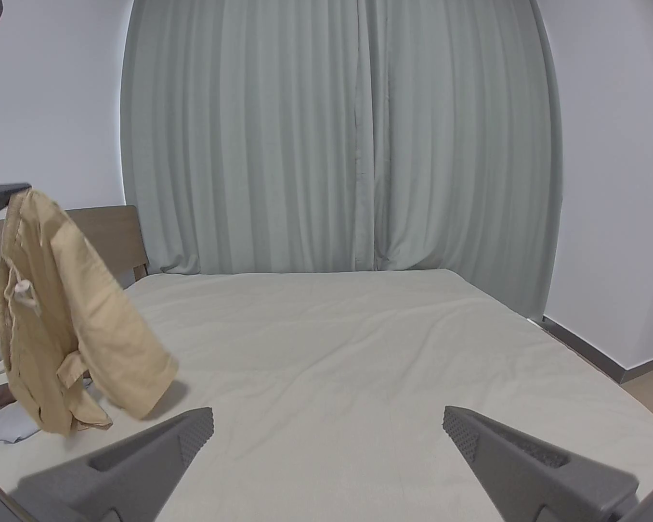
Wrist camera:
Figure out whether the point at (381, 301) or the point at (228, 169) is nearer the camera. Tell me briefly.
Closer: the point at (381, 301)
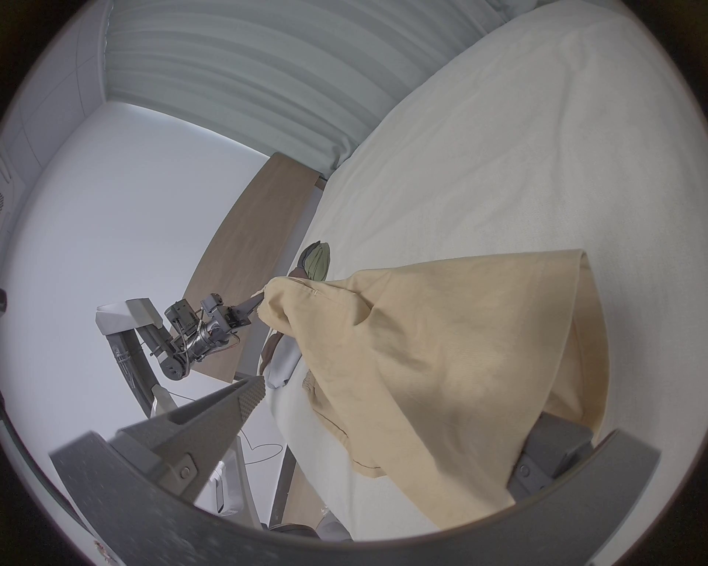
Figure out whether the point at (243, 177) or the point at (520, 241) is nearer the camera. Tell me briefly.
Closer: the point at (520, 241)
